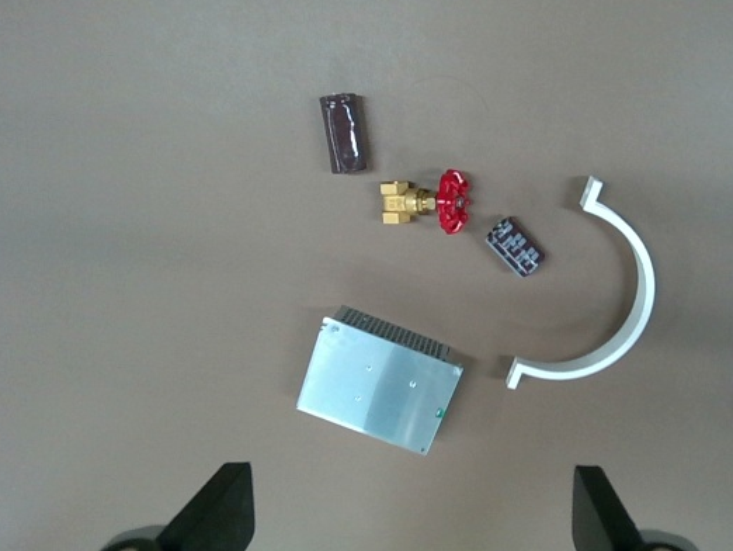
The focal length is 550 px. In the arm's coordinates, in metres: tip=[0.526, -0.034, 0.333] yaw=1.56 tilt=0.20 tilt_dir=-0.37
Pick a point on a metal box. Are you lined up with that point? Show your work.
Metal box: pixel (381, 380)
Where the gripper would land: (460, 256)
Offset right in the picture: about -0.072 m
Offset up in the picture: about -0.106 m
Picture right, in the arm's axes = (cos(yaw), sin(yaw)) = (cos(1.56), sin(1.56)) = (0.011, 1.000)
Picture up, in the arm's axes = (-sin(yaw), cos(yaw)) = (-1.000, 0.011)
Move = offset right * picture right + offset up * picture up = -0.072 * (0.011, 1.000) + (-0.106) * (-1.000, 0.011) = (0.105, -0.073) m
New position = tip + move = (0.526, -0.034) + (0.105, -0.073) = (0.631, -0.107) m
Distance to move = sqrt(0.105^2 + (-0.073)^2) = 0.128 m
Lined up (within 0.02 m)? 0.128 >= 0.02, so no
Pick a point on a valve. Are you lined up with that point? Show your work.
Valve: pixel (406, 201)
Where the gripper would land: (460, 256)
Offset right in the picture: about -0.044 m
Offset up in the picture: about 0.053 m
Picture right, in the arm's axes = (cos(yaw), sin(yaw)) = (cos(1.56), sin(1.56)) = (0.011, 1.000)
Picture up, in the arm's axes = (-sin(yaw), cos(yaw)) = (-1.000, 0.011)
Move = offset right * picture right + offset up * picture up = -0.044 * (0.011, 1.000) + 0.053 * (-1.000, 0.011) = (-0.053, -0.043) m
New position = tip + move = (0.526, -0.034) + (-0.053, -0.043) = (0.473, -0.077) m
Distance to move = sqrt((-0.053)^2 + (-0.043)^2) = 0.068 m
Lined up (within 0.02 m)? 0.068 >= 0.02, so no
